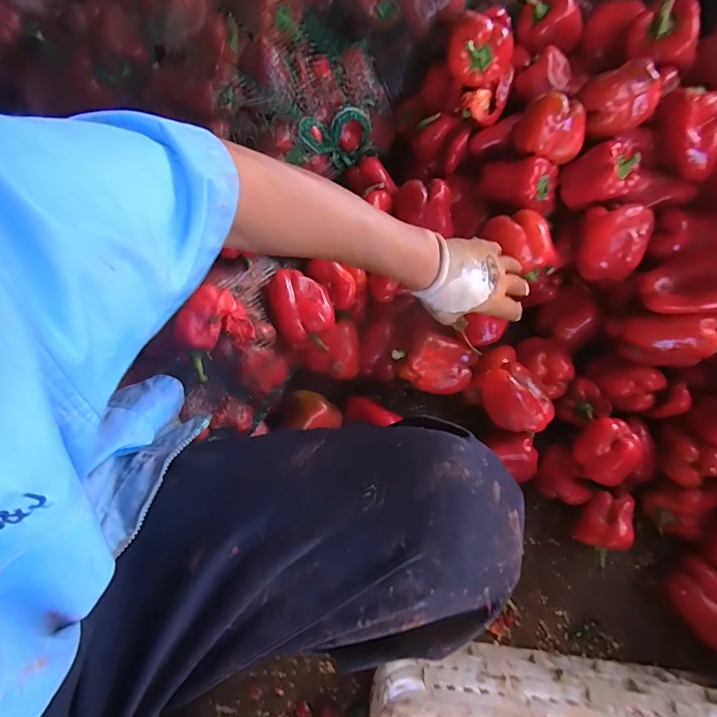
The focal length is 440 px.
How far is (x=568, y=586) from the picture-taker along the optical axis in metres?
0.641

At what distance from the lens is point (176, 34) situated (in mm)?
708

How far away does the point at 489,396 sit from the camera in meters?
0.615

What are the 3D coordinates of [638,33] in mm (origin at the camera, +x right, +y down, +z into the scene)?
(399, -463, 631)

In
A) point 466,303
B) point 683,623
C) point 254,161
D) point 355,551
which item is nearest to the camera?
point 355,551

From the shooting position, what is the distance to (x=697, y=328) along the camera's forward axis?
0.568 m

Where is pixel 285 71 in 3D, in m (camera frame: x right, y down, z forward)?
(-0.105, -0.414, 0.640)

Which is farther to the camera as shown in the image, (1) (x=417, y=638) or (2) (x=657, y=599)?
(2) (x=657, y=599)

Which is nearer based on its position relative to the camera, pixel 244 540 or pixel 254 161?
pixel 244 540

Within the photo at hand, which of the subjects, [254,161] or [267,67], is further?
[267,67]

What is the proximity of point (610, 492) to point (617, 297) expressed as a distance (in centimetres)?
28.2

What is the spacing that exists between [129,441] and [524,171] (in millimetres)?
586

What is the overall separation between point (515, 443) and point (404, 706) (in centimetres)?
36.1

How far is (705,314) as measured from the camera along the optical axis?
558mm

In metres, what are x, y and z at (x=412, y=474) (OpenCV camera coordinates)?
(0.033, 0.070, 0.268)

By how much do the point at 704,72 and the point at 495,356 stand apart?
491mm

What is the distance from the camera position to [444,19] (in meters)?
0.700

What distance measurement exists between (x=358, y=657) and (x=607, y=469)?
1.649 ft

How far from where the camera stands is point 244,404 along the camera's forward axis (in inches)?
23.31

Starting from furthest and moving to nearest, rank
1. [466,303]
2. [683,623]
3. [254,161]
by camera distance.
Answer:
[683,623]
[466,303]
[254,161]

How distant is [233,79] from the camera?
0.625m

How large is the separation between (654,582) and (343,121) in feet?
2.558

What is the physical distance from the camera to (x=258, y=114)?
62.2 centimetres
